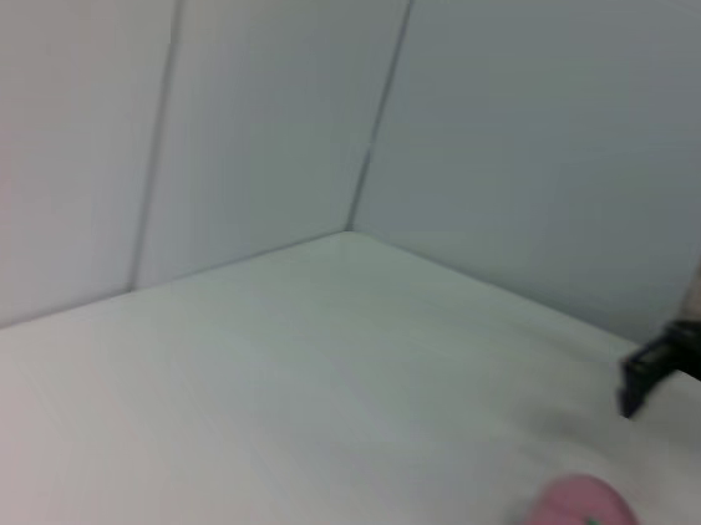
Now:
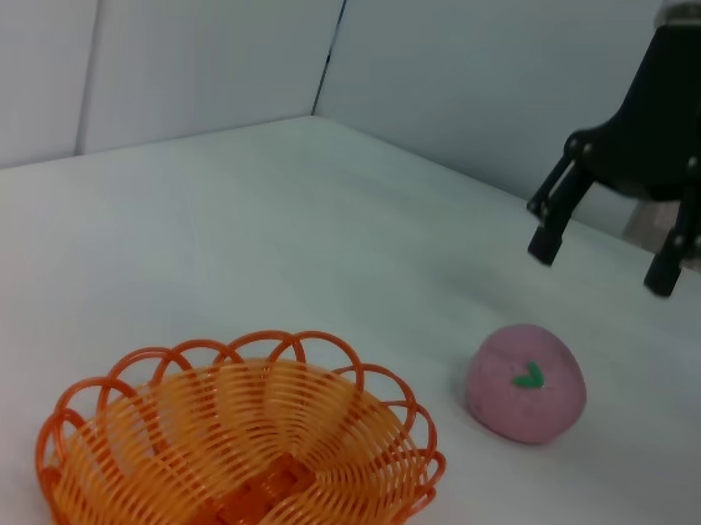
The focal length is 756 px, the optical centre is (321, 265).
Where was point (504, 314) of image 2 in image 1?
[554, 446]
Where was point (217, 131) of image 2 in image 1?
[259, 252]
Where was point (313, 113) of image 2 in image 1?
[348, 229]
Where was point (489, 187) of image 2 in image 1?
[527, 299]
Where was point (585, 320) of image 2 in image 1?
[635, 450]
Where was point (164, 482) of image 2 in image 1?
out of view
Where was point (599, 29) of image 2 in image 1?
[630, 148]
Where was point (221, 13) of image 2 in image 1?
[265, 145]
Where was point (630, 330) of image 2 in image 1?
[681, 460]
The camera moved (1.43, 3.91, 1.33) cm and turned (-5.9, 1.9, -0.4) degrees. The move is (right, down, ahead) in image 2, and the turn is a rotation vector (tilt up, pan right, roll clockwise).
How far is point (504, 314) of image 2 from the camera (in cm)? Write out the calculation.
In image 1: (554, 446)
Lens distortion: small
Corrected for the turn = (554, 446) rotated by (5.9, -1.9, 0.4) degrees = (522, 366)
Disparity in y = 366 - 314 = 52 px
Pixels from centre = 366 - 265 = 101 px
Depth = (focal length * move down - pixels from centre * move ahead) / disparity = (756 * 3.91 - 101 * 1.33) / 52 = (2955.96 - 134.33) / 52 = 2821.63 / 52 = 54.3 cm
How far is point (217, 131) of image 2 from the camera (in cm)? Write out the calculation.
In image 1: (259, 252)
Lens distortion: small
Corrected for the turn = (259, 252) rotated by (5.9, -1.9, 0.4) degrees = (233, 173)
Disparity in y = 173 - 131 = 42 px
Pixels from centre = 173 - 265 = -92 px
Depth = (focal length * move down - pixels from centre * move ahead) / disparity = (756 * 3.91 - (-92) * 1.33) / 42 = (2955.96 - (-122.36)) / 42 = 3078.32 / 42 = 73.3 cm
